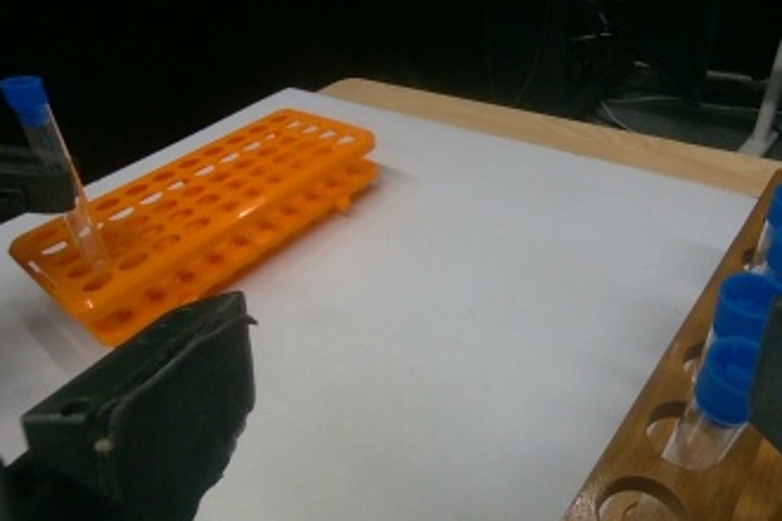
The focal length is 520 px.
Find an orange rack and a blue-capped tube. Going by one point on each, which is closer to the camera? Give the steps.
Orange rack: pixel (212, 211), depth ≈ 34.9 cm
Blue-capped tube: pixel (24, 91), depth ≈ 24.2 cm
Depths: 24.2 < 34.9
Closer: blue-capped tube
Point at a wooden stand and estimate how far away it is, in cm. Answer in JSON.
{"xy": [721, 500], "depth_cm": 13.5}
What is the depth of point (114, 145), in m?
0.903
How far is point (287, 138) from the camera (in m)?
0.428
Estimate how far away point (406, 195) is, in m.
0.427
